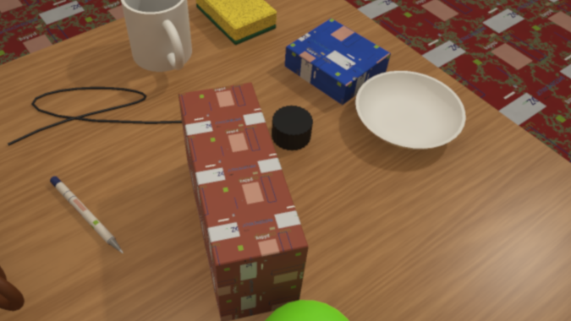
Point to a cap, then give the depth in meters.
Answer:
(292, 127), 0.540 meters

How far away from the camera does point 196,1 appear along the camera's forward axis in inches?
27.04

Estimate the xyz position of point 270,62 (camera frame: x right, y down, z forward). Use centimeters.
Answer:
(-1.8, -11.4, 63.6)

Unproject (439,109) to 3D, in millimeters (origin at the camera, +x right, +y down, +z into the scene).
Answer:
(163, -54, 590)

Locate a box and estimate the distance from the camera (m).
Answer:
[336,60], 0.598 m

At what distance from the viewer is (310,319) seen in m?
0.370

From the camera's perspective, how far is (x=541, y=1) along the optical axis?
1.830m

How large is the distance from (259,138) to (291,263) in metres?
0.105

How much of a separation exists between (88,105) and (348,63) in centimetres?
28.5

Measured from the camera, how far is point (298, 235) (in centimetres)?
38.0

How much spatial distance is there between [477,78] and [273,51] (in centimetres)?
108.3

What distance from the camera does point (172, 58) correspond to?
59.7 cm

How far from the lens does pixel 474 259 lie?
486 mm

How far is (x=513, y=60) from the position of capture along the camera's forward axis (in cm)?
163.4

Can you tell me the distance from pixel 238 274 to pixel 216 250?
25 millimetres

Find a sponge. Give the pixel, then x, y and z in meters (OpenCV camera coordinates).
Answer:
(235, 9), at (-0.060, -0.181, 0.654)

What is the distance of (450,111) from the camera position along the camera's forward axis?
581 mm
